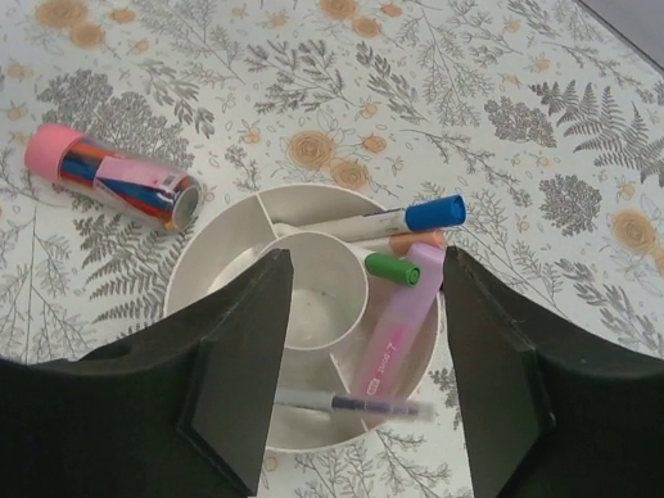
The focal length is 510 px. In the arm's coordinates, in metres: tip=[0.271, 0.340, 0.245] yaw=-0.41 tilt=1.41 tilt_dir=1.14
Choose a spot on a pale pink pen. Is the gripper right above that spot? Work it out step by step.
Pale pink pen: at (401, 344)
Spot straight below the gripper: (340, 354)
Offset right in the image ≈ 0.037 m
Offset up in the image ≈ 0.015 m
Image right, in the arm's axes = (cos(yaw), sin(yaw)) = (cos(-0.41), sin(-0.41)) = (0.917, -0.399)
Image up, in the arm's axes = (-sin(yaw), cos(yaw)) = (0.399, 0.917)
Move = offset right × image right + offset up × image up = 0.037 × (0.917, -0.399) + 0.015 × (0.399, 0.917) = (0.040, -0.001) m
Target = tip + move = (0.271, 0.340) + (0.040, -0.001) = (0.311, 0.339) m
Distance to move = √(0.040² + (-0.001)²) = 0.040 m
Lined up (within 0.02 m)? 0.040 ≥ 0.02, so no
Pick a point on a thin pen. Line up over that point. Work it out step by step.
Thin pen: at (346, 404)
Spot straight below the gripper: (340, 354)
Offset right in the image ≈ 0.004 m
Offset up in the image ≈ -0.022 m
Image right, in the arm's axes = (cos(yaw), sin(yaw)) = (cos(-0.41), sin(-0.41)) = (0.917, -0.399)
Image up, in the arm's axes = (-sin(yaw), cos(yaw)) = (0.399, 0.917)
Move = offset right × image right + offset up × image up = 0.004 × (0.917, -0.399) + (-0.022) × (0.399, 0.917) = (-0.005, -0.022) m
Target = tip + move = (0.271, 0.340) + (-0.005, -0.022) = (0.266, 0.318) m
Distance to move = √((-0.005)² + (-0.022)²) = 0.023 m
Lined up before moving (within 0.02 m)? 0.023 ≥ 0.02, so no
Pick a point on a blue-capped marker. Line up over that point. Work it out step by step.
Blue-capped marker: at (383, 221)
Spot straight below the gripper: (340, 354)
Offset right in the image ≈ 0.022 m
Offset up in the image ≈ 0.077 m
Image right, in the arm's axes = (cos(yaw), sin(yaw)) = (cos(-0.41), sin(-0.41)) = (0.917, -0.399)
Image up, in the arm's axes = (-sin(yaw), cos(yaw)) = (0.399, 0.917)
Move = offset right × image right + offset up × image up = 0.022 × (0.917, -0.399) + 0.077 × (0.399, 0.917) = (0.051, 0.062) m
Target = tip + move = (0.271, 0.340) + (0.051, 0.062) = (0.322, 0.402) m
Distance to move = √(0.051² + 0.062²) = 0.080 m
Lined up before moving (within 0.02 m)? 0.080 ≥ 0.02, so no
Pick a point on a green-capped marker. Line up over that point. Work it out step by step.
Green-capped marker: at (393, 267)
Spot straight below the gripper: (340, 354)
Offset right in the image ≈ 0.027 m
Offset up in the image ≈ 0.046 m
Image right, in the arm's axes = (cos(yaw), sin(yaw)) = (cos(-0.41), sin(-0.41)) = (0.917, -0.399)
Image up, in the arm's axes = (-sin(yaw), cos(yaw)) = (0.399, 0.917)
Move = offset right × image right + offset up × image up = 0.027 × (0.917, -0.399) + 0.046 × (0.399, 0.917) = (0.043, 0.031) m
Target = tip + move = (0.271, 0.340) + (0.043, 0.031) = (0.314, 0.371) m
Distance to move = √(0.043² + 0.031²) = 0.053 m
Lined up before moving (within 0.02 m)? 0.053 ≥ 0.02, so no
